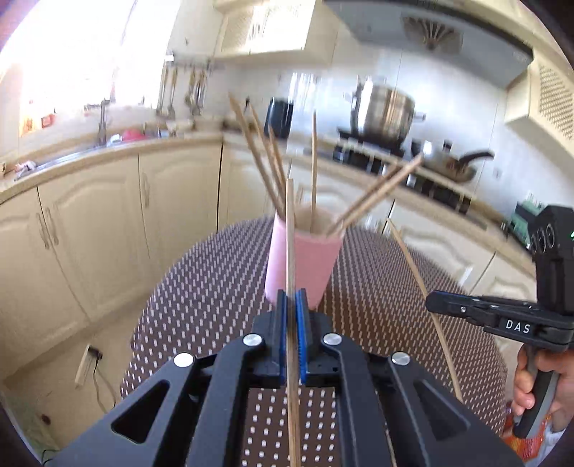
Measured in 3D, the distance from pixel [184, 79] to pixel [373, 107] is 120 centimeters.
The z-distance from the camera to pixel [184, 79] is 106 centimeters.
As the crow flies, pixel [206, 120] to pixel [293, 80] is 65 centimeters.
